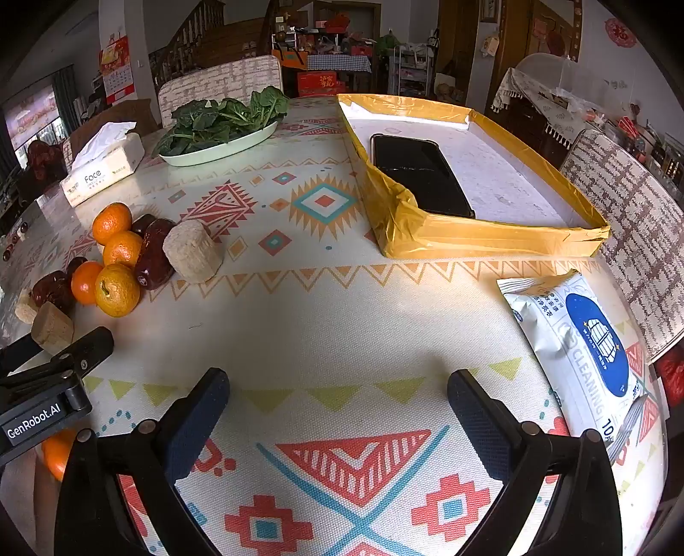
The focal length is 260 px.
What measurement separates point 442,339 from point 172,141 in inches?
14.20

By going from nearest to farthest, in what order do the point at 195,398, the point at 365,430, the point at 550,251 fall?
1. the point at 195,398
2. the point at 365,430
3. the point at 550,251

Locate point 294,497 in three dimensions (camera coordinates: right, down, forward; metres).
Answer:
(-0.018, 0.083, 0.084)

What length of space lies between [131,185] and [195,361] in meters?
0.308

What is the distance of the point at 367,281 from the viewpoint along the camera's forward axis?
15.0 centimetres

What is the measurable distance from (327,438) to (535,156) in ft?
1.171

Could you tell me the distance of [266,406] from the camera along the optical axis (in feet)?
0.355

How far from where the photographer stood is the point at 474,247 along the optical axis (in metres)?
0.144

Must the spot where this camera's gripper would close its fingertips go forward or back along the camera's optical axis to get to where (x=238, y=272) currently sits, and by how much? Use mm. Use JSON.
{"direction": "forward", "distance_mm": 26}

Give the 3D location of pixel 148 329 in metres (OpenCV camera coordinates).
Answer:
(-0.116, 0.021, 0.129)

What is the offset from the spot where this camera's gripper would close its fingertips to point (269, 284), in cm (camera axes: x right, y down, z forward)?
(-4.1, -4.3, 2.0)

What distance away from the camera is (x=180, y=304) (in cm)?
14.0

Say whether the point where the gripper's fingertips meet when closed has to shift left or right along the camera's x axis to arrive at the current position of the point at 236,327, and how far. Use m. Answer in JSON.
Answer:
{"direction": "left", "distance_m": 0.055}

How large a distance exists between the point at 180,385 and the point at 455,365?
0.140 metres

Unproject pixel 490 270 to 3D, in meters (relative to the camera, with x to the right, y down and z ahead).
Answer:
(0.104, -0.017, 0.156)

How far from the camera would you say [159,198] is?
0.219 m

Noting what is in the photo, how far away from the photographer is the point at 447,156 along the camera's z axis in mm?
259

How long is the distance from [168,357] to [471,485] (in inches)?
6.48

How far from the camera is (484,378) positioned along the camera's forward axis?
114 mm

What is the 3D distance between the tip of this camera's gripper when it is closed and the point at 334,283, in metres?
0.048

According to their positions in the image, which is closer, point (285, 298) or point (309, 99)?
point (285, 298)

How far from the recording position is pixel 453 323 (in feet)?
0.437

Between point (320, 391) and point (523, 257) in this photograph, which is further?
point (523, 257)

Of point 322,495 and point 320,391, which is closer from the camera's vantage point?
point 322,495

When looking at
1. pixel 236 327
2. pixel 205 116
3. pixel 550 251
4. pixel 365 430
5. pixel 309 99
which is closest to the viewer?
pixel 365 430

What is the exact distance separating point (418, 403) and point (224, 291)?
122 millimetres

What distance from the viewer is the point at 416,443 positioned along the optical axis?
0.320ft
